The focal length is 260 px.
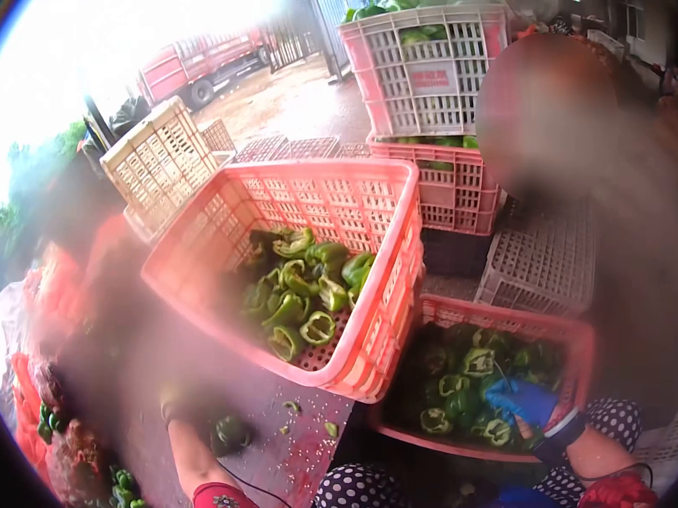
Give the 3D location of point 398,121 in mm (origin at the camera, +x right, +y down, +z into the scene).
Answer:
(129, -295, 514)

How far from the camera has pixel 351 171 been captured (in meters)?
0.445

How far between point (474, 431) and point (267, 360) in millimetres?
539

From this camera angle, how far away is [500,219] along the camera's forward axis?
2.281 feet

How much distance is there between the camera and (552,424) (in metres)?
0.227

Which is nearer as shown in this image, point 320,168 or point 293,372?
point 293,372

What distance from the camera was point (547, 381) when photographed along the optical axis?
0.463 meters

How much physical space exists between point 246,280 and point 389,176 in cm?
45.7

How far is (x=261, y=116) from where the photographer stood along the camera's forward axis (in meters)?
2.691

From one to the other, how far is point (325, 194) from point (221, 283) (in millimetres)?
369

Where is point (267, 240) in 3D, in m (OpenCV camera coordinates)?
(-0.189, -0.034, 0.667)

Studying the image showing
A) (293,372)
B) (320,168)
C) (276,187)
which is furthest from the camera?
(276,187)

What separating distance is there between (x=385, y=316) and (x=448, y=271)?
0.708m

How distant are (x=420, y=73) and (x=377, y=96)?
109 mm

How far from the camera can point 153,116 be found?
0.491 meters

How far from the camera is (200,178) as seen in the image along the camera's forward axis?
68.5cm

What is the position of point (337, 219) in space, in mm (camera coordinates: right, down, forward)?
(-4, -76, 578)

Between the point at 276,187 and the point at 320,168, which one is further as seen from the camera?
the point at 276,187

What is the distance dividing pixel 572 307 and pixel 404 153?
60.7 centimetres

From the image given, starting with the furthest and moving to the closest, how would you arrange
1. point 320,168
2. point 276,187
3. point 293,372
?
point 276,187, point 320,168, point 293,372

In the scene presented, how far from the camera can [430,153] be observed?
1.762 feet

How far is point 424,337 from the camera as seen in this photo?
0.668 meters
